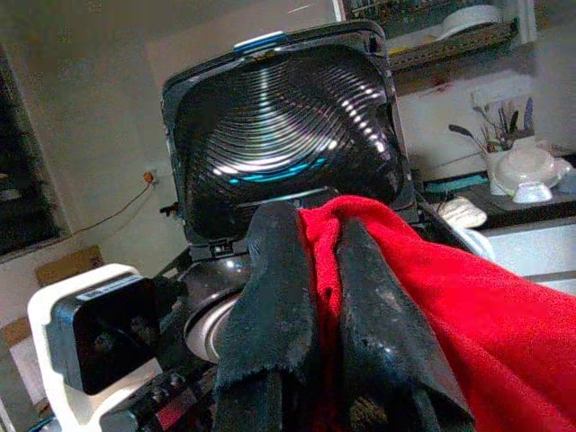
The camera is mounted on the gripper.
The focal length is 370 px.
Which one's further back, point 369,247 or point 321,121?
Point 321,121
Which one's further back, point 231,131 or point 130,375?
Point 231,131
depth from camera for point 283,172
Around 719 mm
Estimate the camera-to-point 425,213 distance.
Around 715 mm
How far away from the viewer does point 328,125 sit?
Around 701 mm
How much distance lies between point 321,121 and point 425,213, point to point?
Around 272 mm
